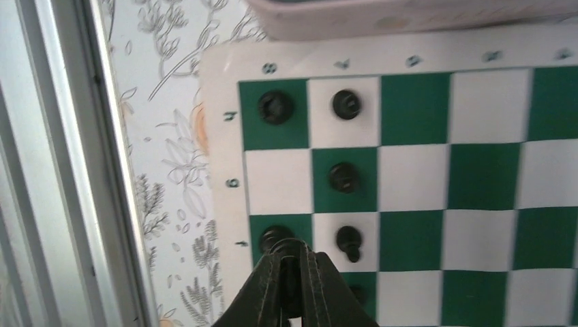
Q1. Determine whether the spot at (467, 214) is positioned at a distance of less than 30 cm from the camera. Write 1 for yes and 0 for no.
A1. 1

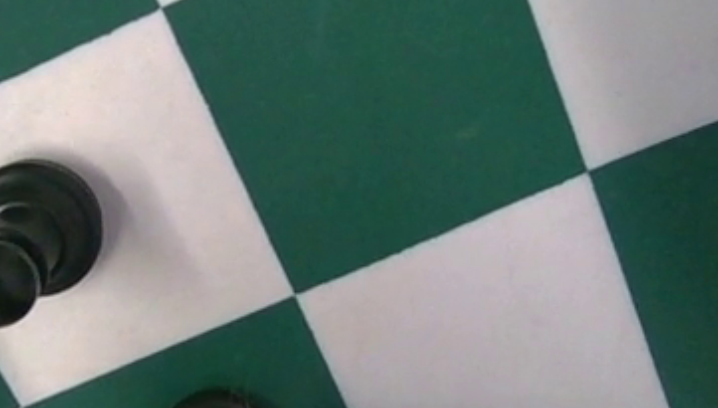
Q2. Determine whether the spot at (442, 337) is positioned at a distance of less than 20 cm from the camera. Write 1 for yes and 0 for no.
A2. 1

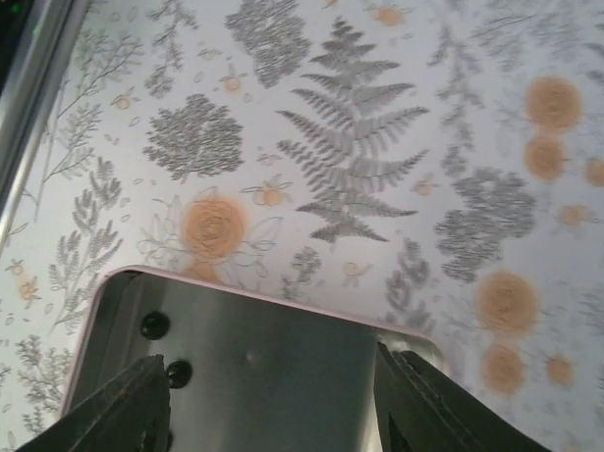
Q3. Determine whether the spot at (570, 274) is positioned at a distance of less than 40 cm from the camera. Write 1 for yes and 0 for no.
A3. 1

